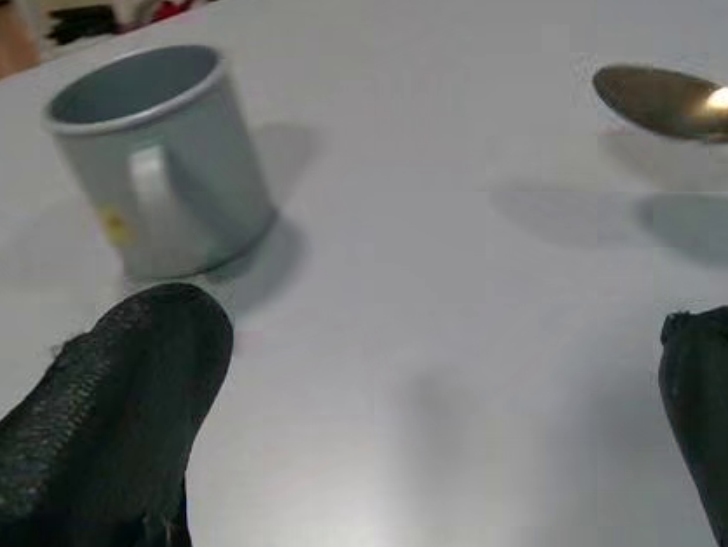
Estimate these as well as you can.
[INFO] distance camera to the point at (197,131) (cm): 28.6
[INFO] the spoon at (681,107) observed depth (cm): 25.4
[INFO] nearest to cam (the point at (528,432)|the point at (598,307)): point at (528,432)
[INFO] est. distance the spoon at (681,107) to the mug at (159,154) (cm): 19.5
[INFO] viewer distance to the mug at (159,154) (cm): 27.5
[INFO] the point at (664,220) / the point at (192,201) distance (cm): 19.0
